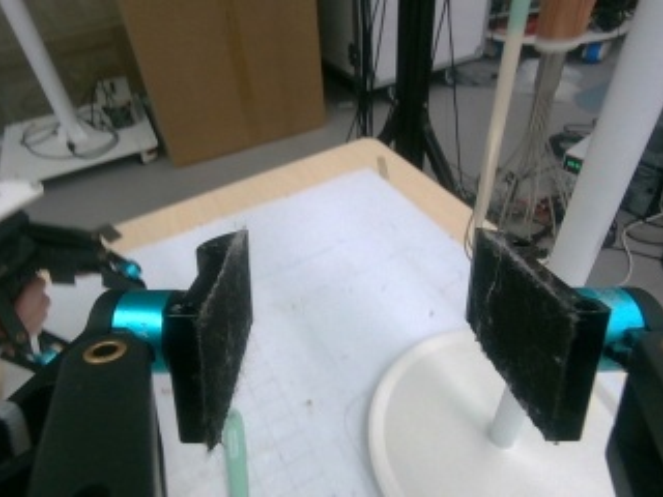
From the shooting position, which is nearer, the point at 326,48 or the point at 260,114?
the point at 260,114

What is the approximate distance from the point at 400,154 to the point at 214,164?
2.697ft

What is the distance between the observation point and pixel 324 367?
0.425m

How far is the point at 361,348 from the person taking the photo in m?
0.438

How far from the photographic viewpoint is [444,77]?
2.402 metres

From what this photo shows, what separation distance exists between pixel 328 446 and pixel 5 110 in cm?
256.5

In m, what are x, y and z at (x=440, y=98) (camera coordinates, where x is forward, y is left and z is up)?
(2.248, -0.537, 0.746)

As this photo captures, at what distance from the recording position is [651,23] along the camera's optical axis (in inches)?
5.96

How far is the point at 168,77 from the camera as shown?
1696 mm

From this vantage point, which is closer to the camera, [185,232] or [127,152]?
[185,232]

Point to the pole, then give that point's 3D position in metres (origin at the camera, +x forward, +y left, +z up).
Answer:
(620, 133), at (0.174, -0.110, 0.044)

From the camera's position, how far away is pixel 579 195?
20.0 cm

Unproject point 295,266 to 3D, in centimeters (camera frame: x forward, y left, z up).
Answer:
(53.0, 4.3, -2.1)

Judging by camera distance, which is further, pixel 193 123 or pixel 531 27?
pixel 531 27

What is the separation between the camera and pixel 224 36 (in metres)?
1.687

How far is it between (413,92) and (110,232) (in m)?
1.074

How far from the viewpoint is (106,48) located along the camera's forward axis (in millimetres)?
2151

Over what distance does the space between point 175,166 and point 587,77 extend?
6.783ft
